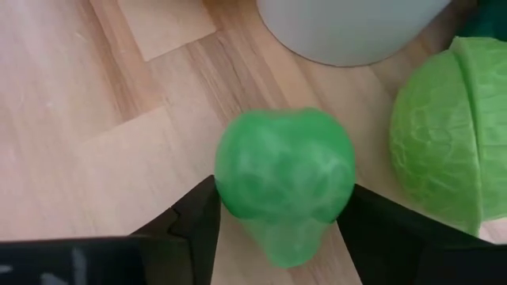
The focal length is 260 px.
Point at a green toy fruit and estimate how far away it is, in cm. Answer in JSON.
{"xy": [286, 169], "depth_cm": 7.7}
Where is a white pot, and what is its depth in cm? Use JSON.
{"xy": [345, 32], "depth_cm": 10.9}
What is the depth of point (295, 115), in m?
0.084
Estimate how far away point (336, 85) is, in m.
0.134
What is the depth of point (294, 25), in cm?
11.8
